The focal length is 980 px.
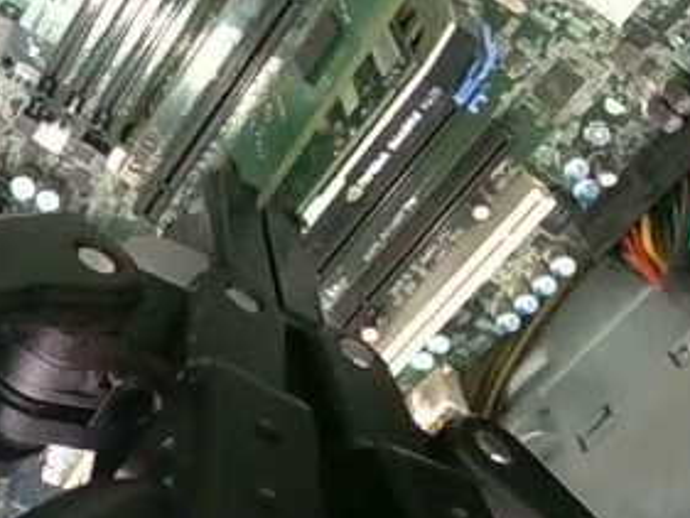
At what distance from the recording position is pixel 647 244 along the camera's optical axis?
0.314 m

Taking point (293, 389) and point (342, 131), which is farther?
point (342, 131)

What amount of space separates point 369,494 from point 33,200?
0.246m

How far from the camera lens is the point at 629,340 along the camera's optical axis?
0.324 m

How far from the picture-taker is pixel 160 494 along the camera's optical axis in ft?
0.286

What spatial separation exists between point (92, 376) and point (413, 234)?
0.230 meters

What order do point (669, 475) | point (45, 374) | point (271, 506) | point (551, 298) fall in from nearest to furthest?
1. point (271, 506)
2. point (45, 374)
3. point (669, 475)
4. point (551, 298)

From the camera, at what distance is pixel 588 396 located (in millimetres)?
325

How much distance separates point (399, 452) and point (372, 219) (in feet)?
0.754

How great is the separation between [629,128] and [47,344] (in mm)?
259

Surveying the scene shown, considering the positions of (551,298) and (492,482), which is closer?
(492,482)

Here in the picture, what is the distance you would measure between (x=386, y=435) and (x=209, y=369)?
26 millimetres

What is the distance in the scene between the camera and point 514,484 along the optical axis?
123 millimetres

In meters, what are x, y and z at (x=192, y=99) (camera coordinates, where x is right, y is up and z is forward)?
(-0.049, 0.051, 0.310)

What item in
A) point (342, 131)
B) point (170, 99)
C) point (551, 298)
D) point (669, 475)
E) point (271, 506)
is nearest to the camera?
point (271, 506)

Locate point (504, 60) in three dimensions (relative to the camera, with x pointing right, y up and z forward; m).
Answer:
(0.048, 0.061, 0.314)

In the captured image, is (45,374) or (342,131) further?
(342,131)

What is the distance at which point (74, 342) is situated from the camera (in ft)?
0.357

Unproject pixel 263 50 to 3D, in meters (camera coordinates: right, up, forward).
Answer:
(-0.025, 0.063, 0.298)

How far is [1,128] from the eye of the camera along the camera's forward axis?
308 millimetres

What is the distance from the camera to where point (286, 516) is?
85 millimetres

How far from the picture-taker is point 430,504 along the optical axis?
0.099 metres

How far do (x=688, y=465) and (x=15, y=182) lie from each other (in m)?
0.217
